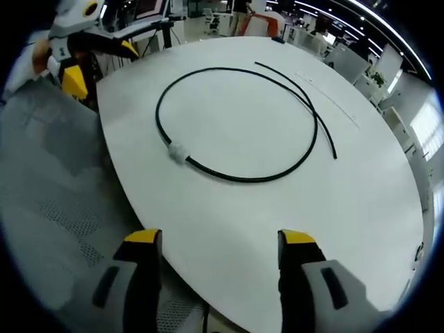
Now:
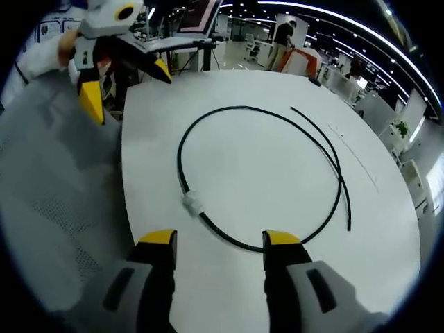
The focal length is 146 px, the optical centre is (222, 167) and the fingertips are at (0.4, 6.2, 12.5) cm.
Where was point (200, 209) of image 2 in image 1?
[186, 154]
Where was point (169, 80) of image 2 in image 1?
[136, 56]
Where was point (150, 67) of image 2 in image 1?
[117, 49]
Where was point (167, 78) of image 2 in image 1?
[134, 54]
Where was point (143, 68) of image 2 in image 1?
[111, 51]
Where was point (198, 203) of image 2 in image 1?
[183, 149]
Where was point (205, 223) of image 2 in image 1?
[193, 166]
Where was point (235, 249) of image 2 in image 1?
[226, 184]
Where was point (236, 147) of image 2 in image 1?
[209, 100]
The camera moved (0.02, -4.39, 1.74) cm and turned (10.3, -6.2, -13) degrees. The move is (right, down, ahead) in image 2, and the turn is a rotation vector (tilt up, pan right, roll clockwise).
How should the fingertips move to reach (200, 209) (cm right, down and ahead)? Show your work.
In image 1: (186, 154)
Lens distortion: small
Corrected for the turn = (186, 154) rotated by (-10.3, 6.2, 13) degrees = (203, 174)
Parallax in y = 174 − 209 = -35 px
Pixels from centre = 174 − 167 = 7 px
Depth = (focal length × move down − pixels from centre × move ahead) ÷ parallax = (146 × (-4.39) − 7 × 1.74) ÷ (-35) = (-640.94 − 12.18) ÷ (-35) = -653.12 ÷ (-35) = 18.7 cm
Right of the camera ≈ -2.8 cm
Down from the camera ≈ 5.6 cm
Offset = (right, down, depth) − fingertips = (-2.8, 5.6, 18.7) − (0.4, 6.2, 12.5) = (-3.2, -0.6, 6.2) cm
Between the fingers? no
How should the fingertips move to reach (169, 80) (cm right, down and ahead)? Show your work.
In image 1: (136, 56)
Lens distortion: too large to triangulate
Estimated depth ≈ 19.5 cm
Right of the camera ≈ -8.5 cm
Down from the camera ≈ -14.0 cm
Offset = (right, down, depth) − fingertips = (-8.5, -14.0, 19.5) − (0.4, 6.2, 12.5) = (-8.9, -20.2, 7.0) cm
Between the fingers? no
